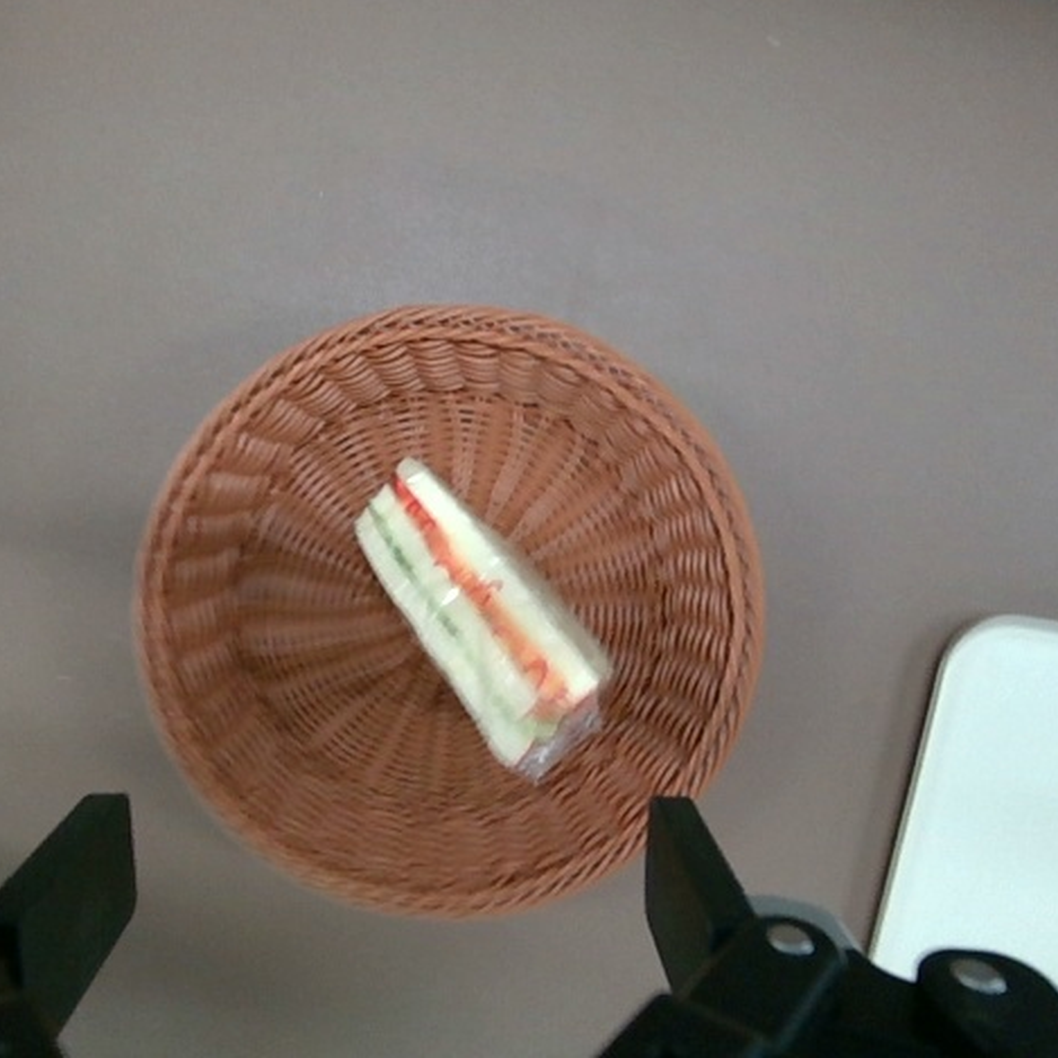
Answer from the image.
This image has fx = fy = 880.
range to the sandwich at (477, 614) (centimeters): 36.3
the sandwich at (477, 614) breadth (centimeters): 5.6
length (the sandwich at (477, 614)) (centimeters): 14.7
